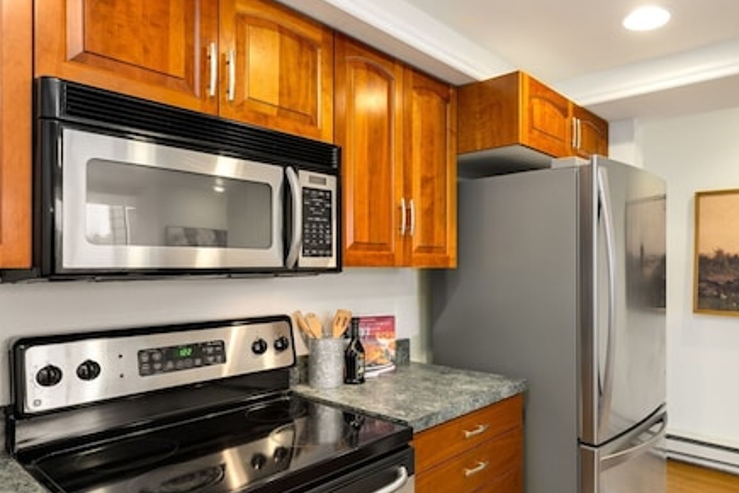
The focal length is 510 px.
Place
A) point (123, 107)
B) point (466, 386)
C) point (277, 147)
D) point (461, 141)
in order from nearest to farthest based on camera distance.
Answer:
point (123, 107)
point (277, 147)
point (466, 386)
point (461, 141)

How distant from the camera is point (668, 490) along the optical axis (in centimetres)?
272

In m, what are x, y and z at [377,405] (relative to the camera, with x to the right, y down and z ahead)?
(0.03, 0.50, 1.61)

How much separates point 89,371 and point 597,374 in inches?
61.1

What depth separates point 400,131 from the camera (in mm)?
1950

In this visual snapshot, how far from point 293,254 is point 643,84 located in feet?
6.12

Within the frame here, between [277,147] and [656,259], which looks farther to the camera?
[656,259]

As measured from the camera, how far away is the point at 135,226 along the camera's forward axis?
1.27 meters

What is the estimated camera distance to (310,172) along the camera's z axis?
1.61 m

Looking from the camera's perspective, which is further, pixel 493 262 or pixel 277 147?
pixel 493 262

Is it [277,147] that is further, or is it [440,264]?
[440,264]

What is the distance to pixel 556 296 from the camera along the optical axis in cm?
183

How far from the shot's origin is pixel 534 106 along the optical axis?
2.05 metres

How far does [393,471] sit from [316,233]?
2.40ft

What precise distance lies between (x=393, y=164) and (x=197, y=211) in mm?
783

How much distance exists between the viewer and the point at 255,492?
1091mm

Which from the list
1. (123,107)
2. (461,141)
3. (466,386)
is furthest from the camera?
(461,141)

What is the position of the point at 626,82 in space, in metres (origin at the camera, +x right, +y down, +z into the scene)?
(1.24, -0.79, 2.37)

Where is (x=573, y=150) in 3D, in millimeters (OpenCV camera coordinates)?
(975, -458, 2358)

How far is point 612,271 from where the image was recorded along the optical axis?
5.73 feet

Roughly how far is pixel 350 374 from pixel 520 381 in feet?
2.11

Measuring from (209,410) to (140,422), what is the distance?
20 cm

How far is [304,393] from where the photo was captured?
1.79 metres
